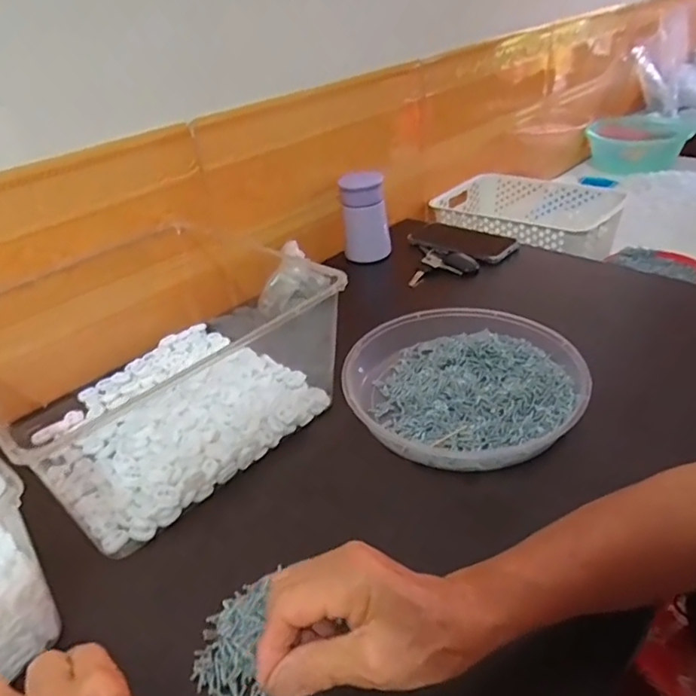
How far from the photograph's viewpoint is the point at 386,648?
0.848ft

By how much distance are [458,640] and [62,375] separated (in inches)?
21.88

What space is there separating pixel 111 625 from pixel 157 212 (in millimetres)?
444

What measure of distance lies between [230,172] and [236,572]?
0.476 meters

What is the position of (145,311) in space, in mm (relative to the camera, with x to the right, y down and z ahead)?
(-257, -47, 696)

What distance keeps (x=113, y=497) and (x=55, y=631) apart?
0.114m

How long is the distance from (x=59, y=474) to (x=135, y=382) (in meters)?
0.137

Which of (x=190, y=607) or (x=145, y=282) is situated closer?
(x=190, y=607)

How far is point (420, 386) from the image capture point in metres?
0.564

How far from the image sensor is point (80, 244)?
2.024 ft

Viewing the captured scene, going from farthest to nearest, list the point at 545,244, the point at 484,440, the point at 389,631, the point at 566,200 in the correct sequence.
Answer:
the point at 566,200
the point at 545,244
the point at 484,440
the point at 389,631

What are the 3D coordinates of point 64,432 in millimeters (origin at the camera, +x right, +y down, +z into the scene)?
(-298, 89, 574)

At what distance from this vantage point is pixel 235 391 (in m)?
0.569

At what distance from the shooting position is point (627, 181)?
1.363 meters

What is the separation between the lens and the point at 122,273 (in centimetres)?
66.0

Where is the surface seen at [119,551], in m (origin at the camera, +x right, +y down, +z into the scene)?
(-0.185, 0.165, 0.443)

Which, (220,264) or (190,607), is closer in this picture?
(190,607)

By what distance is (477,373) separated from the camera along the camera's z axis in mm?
584

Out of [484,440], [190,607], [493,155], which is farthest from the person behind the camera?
[493,155]

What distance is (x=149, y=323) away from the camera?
70.4 centimetres

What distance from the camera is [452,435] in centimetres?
51.2

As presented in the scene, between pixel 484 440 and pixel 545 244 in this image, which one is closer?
pixel 484 440

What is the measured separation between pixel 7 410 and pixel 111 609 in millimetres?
300
